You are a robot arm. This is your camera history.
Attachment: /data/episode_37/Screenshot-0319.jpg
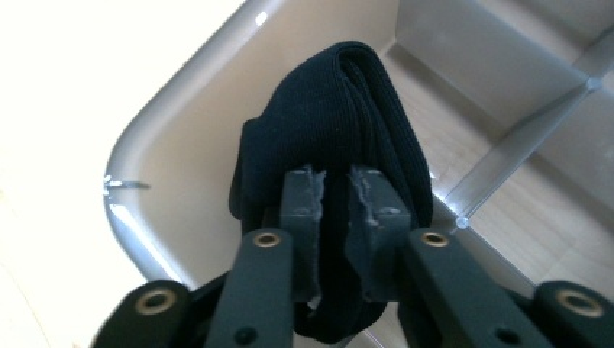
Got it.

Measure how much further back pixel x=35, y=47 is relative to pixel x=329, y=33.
3.3 inches

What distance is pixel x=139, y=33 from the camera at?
7.2 inches

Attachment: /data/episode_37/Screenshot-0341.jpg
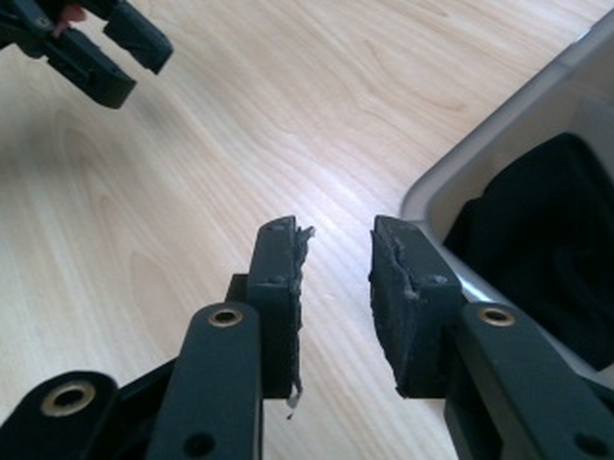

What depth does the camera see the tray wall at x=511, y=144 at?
6.8 inches

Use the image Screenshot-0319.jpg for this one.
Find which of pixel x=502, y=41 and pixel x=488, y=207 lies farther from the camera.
pixel x=488, y=207

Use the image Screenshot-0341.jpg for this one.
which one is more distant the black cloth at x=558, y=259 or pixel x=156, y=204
pixel x=156, y=204

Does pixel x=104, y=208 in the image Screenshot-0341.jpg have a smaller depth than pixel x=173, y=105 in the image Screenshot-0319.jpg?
no

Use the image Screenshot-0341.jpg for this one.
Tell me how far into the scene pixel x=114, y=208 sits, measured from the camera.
11.2 inches

